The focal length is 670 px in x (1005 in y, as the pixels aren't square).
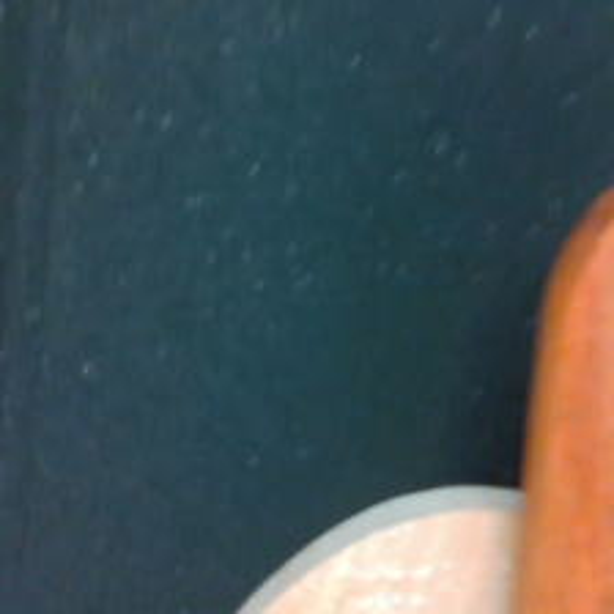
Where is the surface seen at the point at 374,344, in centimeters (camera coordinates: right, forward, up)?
(0.9, 10.5, -0.4)

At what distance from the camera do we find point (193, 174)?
0.104 m

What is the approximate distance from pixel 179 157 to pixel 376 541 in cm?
4.8

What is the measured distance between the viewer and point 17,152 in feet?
0.342

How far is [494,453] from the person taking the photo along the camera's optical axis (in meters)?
0.106

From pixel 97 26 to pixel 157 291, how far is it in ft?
0.092

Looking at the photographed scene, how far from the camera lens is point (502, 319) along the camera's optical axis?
10.5 cm

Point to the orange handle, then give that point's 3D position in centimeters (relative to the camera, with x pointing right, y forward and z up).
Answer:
[576, 412], at (3.4, 8.7, -0.9)

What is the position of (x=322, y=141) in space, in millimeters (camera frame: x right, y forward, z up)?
(1, 103, 17)

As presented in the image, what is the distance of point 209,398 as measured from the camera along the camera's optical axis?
0.350 ft

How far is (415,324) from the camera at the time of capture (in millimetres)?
105

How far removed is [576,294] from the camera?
87 millimetres

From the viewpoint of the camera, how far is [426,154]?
103 mm

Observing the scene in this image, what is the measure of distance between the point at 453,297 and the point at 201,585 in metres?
0.051
